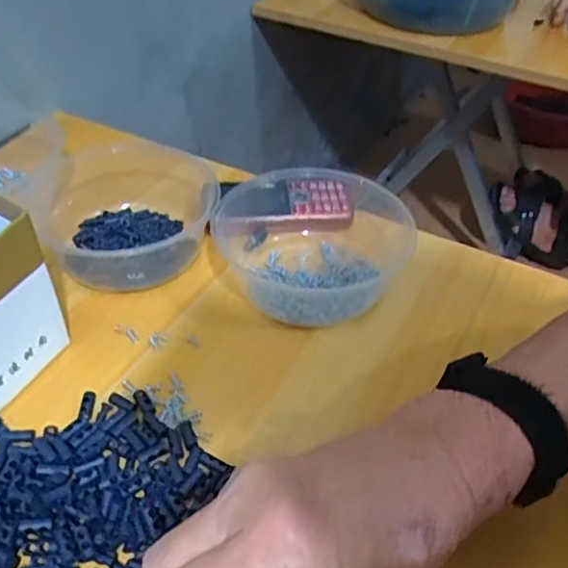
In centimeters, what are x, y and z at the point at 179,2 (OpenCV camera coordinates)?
(-13.6, -36.8, 83.0)

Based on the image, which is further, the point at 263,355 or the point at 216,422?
the point at 263,355

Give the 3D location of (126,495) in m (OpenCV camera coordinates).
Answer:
(-0.087, 0.117, 0.339)

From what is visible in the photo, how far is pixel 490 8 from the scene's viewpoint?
0.867m

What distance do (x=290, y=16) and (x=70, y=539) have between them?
31.93 inches

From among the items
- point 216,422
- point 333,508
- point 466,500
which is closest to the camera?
point 333,508

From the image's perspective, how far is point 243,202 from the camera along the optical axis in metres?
0.515

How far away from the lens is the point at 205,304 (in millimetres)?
476

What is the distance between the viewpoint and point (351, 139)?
5.644 ft

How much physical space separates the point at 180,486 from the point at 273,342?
12.8cm

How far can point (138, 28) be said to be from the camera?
0.725 metres

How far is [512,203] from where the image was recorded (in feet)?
3.872

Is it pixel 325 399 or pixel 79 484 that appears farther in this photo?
pixel 325 399

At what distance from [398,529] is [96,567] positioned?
17.6cm

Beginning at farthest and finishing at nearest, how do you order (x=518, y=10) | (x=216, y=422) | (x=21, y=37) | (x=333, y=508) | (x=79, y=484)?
(x=518, y=10)
(x=21, y=37)
(x=216, y=422)
(x=79, y=484)
(x=333, y=508)

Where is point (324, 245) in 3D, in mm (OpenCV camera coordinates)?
(34, -31, 512)

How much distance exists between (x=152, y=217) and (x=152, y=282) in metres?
0.084

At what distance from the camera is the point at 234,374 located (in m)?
0.416

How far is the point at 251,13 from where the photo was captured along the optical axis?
0.975m

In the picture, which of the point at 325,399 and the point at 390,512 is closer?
the point at 390,512

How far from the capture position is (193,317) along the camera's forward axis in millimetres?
467

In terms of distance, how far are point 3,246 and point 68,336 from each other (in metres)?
0.092

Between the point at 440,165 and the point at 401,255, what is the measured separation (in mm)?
1016
